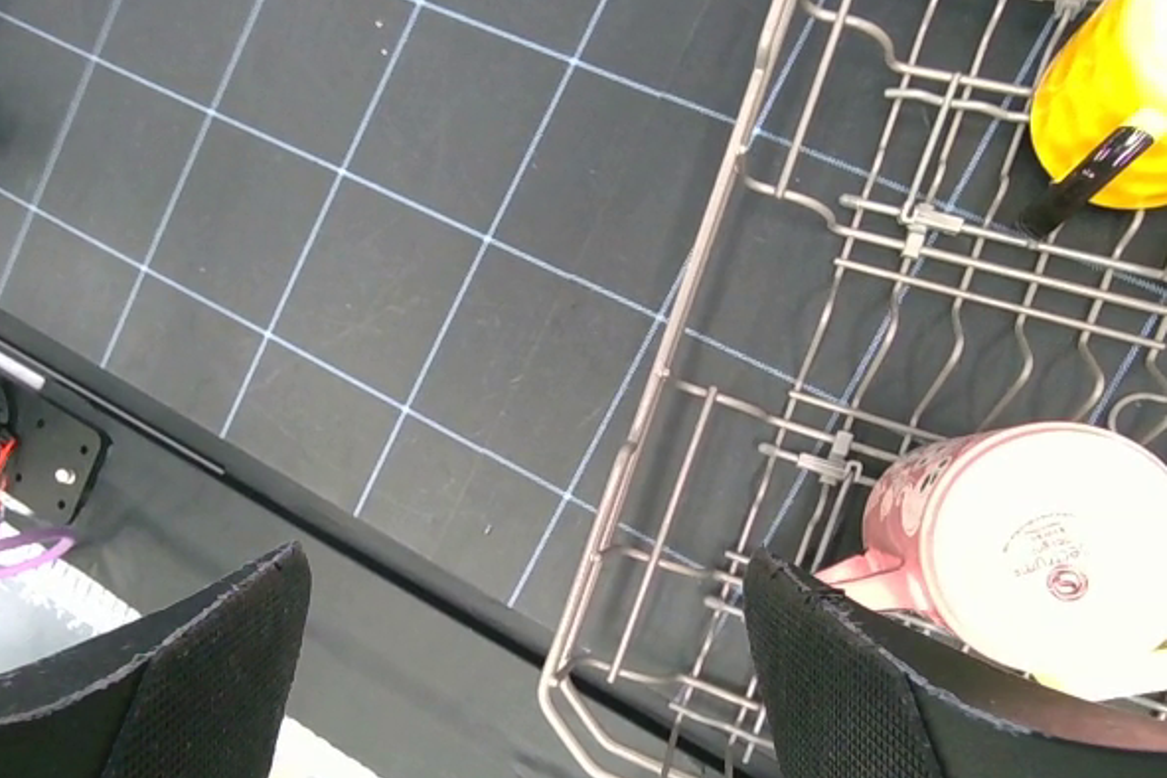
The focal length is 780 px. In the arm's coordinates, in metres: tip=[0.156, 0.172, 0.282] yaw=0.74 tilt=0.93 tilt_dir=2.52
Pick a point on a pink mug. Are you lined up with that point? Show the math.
Pink mug: pixel (1029, 567)
Spot straight below the gripper: (669, 515)
Gap right in the picture ~ 0.133 m
Gap up in the picture ~ -0.012 m
Picture right, in the arm's axes = (cos(yaw), sin(yaw)) = (cos(0.74), sin(0.74)) = (0.738, 0.674)
Picture up, in the arm's axes = (-sin(yaw), cos(yaw)) = (-0.674, 0.738)
Move = gap right * picture right + gap up * picture up = 0.133 * (0.738, 0.674) + (-0.012) * (-0.674, 0.738) = (0.106, 0.081) m
New position = tip + move = (0.156, 0.172) + (0.106, 0.081) = (0.262, 0.253) m
Length of the move = sqrt(0.106**2 + 0.081**2) = 0.133 m
Lined up (within 0.02 m)? 0.133 >= 0.02, so no
